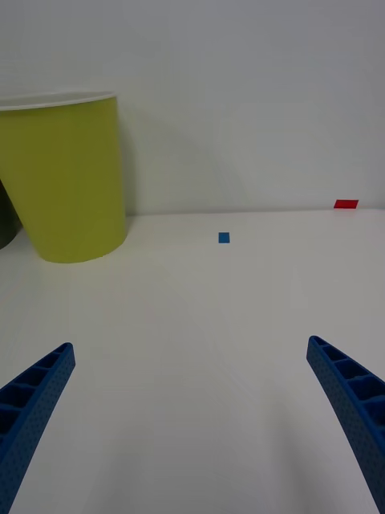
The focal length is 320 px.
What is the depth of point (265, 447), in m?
0.250
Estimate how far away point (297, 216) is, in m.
0.606
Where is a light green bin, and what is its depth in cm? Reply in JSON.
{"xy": [68, 176], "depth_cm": 41.6}
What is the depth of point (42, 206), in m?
0.435
